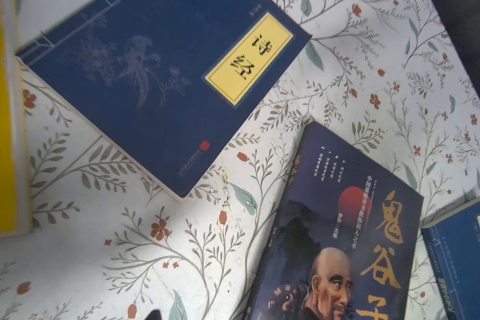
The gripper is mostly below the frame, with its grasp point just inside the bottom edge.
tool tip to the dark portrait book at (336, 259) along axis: 8.6 cm
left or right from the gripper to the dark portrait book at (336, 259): Right
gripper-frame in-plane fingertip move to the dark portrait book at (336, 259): 9.1 cm right, 4.8 cm down
